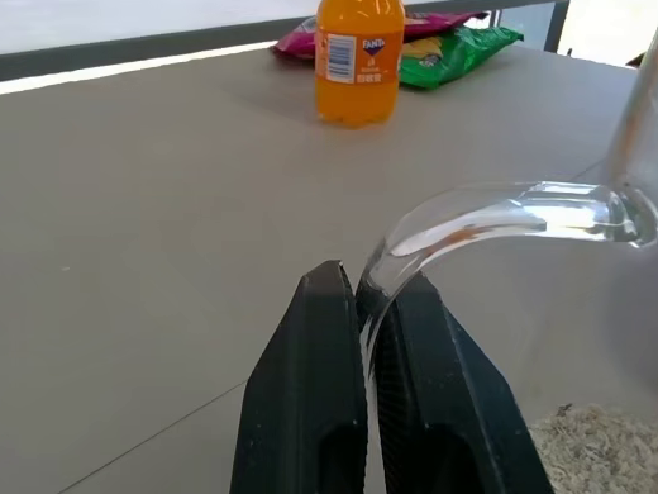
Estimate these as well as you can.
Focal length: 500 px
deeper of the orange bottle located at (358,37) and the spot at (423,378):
the orange bottle located at (358,37)
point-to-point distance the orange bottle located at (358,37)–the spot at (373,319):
0.30 metres
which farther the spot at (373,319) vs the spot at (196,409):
the spot at (196,409)
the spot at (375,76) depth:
0.35 metres
